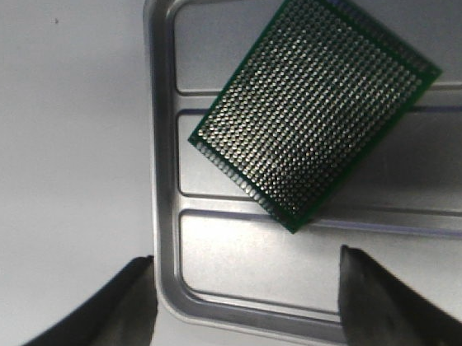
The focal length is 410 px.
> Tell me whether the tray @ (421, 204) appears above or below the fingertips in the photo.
Above
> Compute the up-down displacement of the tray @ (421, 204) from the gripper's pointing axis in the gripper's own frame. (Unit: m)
Up by 0.008 m
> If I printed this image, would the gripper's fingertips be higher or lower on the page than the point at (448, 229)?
Lower
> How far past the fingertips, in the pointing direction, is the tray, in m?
Approximately 0.038 m
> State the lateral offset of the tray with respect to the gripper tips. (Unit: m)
Right by 0.063 m
